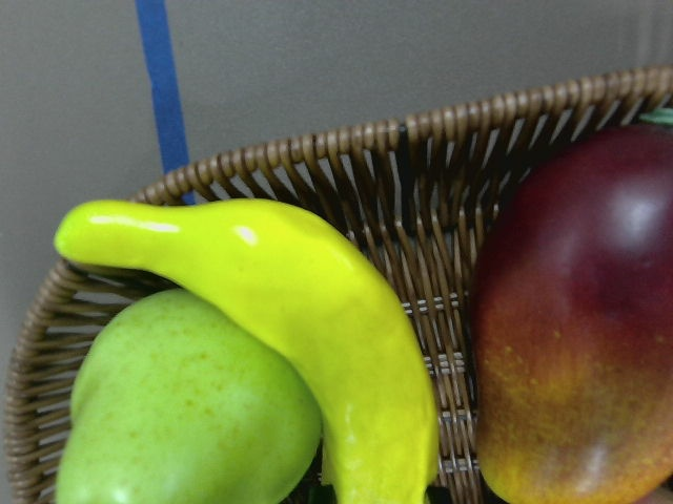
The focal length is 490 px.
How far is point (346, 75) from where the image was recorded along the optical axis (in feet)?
0.537

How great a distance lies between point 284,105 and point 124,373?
0.329ft

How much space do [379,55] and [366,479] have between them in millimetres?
132

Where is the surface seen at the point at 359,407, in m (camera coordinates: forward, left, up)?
(0.127, -0.006, -0.041)

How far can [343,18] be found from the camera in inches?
6.26

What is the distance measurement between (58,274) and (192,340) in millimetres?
58

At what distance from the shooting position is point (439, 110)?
0.423 feet

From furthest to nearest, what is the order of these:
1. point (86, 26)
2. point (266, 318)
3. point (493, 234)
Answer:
point (86, 26)
point (493, 234)
point (266, 318)

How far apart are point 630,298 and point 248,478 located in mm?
101

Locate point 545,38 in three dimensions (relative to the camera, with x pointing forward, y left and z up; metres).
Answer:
(0.157, -0.068, 0.069)

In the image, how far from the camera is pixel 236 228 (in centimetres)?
11.3

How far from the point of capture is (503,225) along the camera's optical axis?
136 mm

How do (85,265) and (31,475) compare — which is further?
(31,475)

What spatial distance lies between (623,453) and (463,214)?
0.082 m

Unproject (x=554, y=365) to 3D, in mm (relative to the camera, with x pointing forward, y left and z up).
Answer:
(124, -56, -30)

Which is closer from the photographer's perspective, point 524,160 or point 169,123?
point 524,160

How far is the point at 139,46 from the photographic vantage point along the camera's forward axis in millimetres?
165

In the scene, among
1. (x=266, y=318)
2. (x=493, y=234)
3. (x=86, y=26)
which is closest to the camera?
(x=266, y=318)

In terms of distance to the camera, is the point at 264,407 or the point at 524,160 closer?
the point at 264,407

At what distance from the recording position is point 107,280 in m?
0.154

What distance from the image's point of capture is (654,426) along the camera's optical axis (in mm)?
122

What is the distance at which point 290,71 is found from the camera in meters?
0.165

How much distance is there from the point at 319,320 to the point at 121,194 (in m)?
0.105
